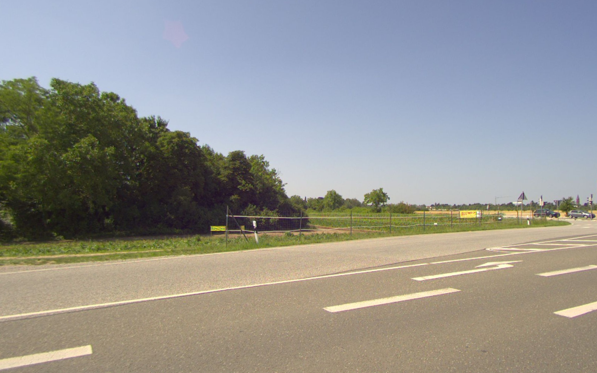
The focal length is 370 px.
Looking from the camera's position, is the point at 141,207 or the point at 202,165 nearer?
the point at 141,207

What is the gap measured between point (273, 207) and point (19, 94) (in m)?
29.8

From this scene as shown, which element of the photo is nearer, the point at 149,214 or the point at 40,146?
the point at 40,146

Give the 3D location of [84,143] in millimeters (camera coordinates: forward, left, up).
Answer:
(32288, 18697, 3618)

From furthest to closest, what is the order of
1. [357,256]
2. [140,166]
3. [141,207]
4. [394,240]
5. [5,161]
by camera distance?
[140,166] > [141,207] > [5,161] > [394,240] > [357,256]

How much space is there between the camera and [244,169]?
50657 mm

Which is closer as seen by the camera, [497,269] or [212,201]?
[497,269]

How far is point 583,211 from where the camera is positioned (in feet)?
221

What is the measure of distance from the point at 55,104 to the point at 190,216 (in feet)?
55.4

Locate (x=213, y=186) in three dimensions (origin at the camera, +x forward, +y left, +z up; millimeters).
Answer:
(49405, 11423, -37)

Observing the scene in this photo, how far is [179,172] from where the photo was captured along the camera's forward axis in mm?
43805

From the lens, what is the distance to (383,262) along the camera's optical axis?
29.3 ft

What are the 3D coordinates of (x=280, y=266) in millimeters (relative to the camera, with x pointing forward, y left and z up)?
(8391, 414, -1748)

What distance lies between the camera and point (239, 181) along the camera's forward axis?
166 ft

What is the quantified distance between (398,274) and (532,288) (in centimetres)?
235

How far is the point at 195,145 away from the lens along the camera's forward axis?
4584 cm

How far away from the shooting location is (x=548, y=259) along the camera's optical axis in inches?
401

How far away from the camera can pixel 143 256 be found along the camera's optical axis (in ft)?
37.2

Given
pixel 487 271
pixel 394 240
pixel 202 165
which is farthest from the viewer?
pixel 202 165

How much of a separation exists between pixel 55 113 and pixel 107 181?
280 inches

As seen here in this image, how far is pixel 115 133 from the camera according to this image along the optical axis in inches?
1449

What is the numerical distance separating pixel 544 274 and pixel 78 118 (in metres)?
40.9

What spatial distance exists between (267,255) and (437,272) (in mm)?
4802
